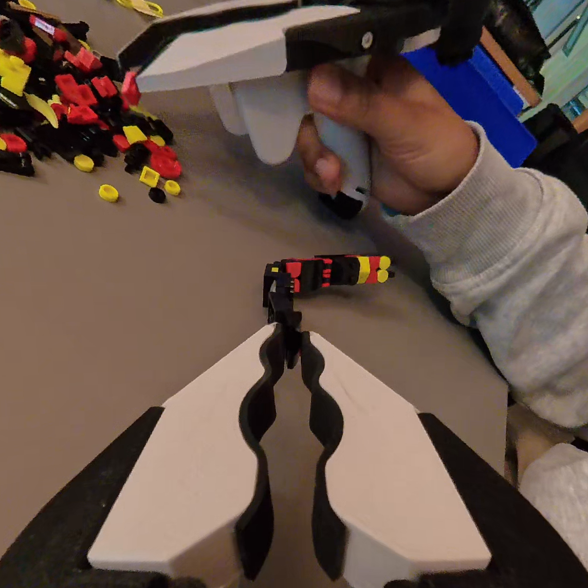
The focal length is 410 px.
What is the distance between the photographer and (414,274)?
356 millimetres

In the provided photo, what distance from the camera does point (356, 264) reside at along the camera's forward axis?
0.247 meters

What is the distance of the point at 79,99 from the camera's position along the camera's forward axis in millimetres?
212

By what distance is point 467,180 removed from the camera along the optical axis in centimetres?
26.2

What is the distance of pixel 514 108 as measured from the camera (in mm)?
620

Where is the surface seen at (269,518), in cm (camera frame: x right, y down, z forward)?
(-0.8, 7.5, 12.6)

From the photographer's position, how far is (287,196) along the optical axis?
302 millimetres

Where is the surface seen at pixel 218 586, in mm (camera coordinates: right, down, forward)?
(-13, 50, 63)

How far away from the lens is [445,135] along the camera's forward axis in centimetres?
25.7

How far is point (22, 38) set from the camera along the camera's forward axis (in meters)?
0.208

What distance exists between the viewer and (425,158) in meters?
0.260
